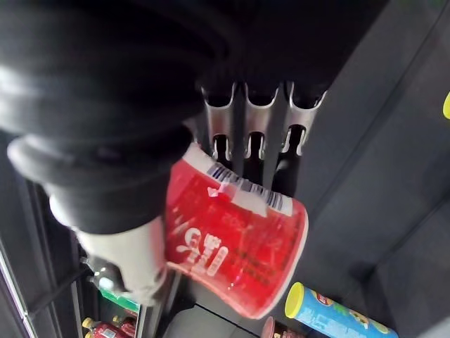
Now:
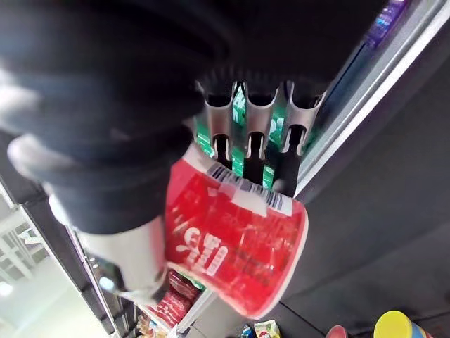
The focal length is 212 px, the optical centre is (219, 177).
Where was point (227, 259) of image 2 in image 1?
moved
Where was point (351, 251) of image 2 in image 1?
hidden
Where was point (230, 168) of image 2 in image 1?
on the gripper
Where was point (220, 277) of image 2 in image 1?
moved
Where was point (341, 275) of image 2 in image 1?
hidden
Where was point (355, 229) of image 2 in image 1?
hidden
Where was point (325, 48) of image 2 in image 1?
on the gripper
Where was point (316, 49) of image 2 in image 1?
on the gripper
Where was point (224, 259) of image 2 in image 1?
moved
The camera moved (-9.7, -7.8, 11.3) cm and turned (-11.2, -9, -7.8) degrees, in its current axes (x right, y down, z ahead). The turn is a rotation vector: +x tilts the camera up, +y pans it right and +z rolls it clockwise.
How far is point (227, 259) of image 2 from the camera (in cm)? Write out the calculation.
In image 1: it moved, so can't triangulate
Depth ≈ 8.7 cm
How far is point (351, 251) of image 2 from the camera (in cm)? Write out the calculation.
In image 1: hidden, so can't triangulate
Depth ≈ 42.2 cm
